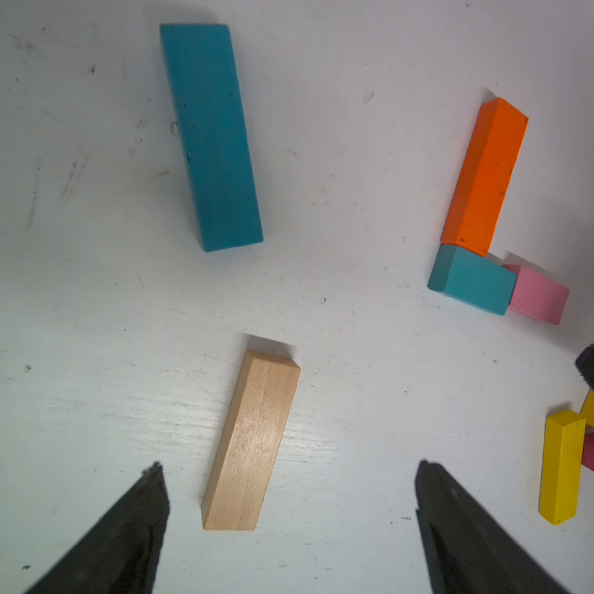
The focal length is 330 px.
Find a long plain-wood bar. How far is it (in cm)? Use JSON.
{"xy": [252, 437], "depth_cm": 17.5}
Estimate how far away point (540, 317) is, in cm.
24.3
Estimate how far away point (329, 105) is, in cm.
17.8
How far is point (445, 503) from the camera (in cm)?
8.2
